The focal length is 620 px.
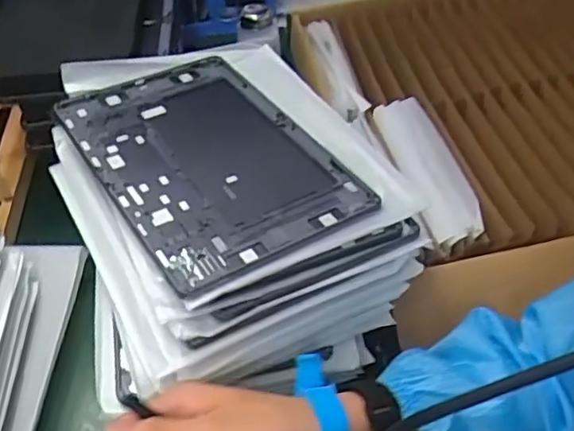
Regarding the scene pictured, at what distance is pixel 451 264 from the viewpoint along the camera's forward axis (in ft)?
1.705

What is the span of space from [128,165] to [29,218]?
0.230 metres

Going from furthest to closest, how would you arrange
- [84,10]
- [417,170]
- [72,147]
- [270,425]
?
[84,10], [417,170], [72,147], [270,425]

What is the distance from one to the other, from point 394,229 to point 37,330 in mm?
327

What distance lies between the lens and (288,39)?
2.802 feet

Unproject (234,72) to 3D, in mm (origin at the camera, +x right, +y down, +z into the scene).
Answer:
(-50, -136, 587)

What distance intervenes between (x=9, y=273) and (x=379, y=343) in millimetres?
329

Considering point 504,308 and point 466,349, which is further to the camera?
point 504,308

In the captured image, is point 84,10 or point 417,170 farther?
point 84,10

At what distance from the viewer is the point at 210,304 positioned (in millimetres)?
399

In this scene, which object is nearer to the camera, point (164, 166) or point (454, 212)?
point (164, 166)

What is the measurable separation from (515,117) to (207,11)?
0.457 metres

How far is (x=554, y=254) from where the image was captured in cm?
51.6

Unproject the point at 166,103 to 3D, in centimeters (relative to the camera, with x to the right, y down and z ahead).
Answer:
(-10.8, -10.0, 55.3)

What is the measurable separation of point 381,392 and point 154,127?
28.7 centimetres

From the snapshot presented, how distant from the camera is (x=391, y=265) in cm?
44.3

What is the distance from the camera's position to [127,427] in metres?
0.354

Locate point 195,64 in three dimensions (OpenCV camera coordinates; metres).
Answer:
(-0.089, -0.145, 0.594)

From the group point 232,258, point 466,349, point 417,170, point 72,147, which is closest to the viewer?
point 232,258

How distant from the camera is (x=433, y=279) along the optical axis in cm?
52.2

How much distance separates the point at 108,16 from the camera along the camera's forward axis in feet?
2.442

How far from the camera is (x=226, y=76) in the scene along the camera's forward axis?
1.895 feet

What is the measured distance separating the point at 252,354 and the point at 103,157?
0.202m
